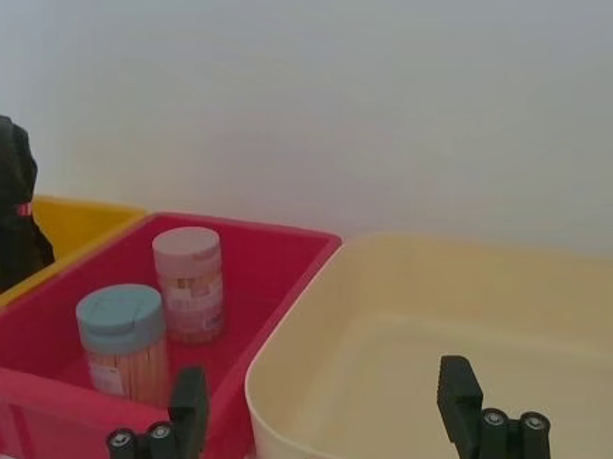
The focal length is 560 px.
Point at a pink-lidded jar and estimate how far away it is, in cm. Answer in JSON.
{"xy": [186, 252], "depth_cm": 39.5}
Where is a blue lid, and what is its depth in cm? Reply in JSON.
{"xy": [121, 317], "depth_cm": 31.2}
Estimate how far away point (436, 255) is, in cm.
44.2
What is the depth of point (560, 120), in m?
0.417
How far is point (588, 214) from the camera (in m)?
0.439
